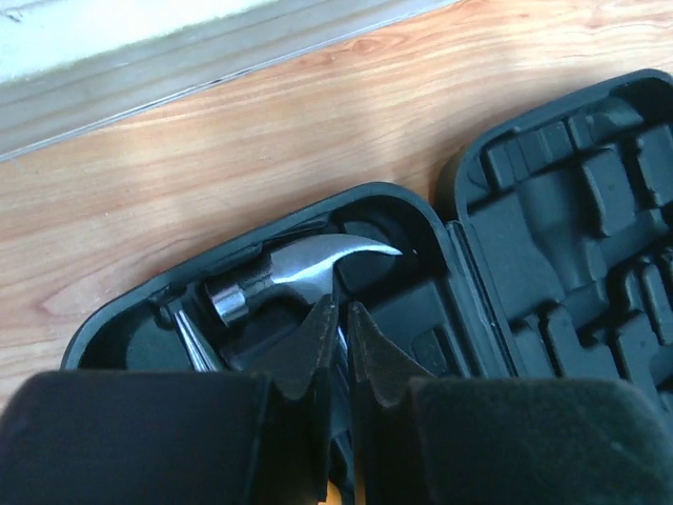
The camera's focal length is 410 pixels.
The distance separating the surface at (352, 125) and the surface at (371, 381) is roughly 134 mm.
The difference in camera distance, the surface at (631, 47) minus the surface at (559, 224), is 35 mm.
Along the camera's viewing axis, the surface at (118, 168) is 155 mm out.
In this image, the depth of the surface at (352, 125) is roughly 182 mm.
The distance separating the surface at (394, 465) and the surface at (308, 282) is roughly 107 mm.
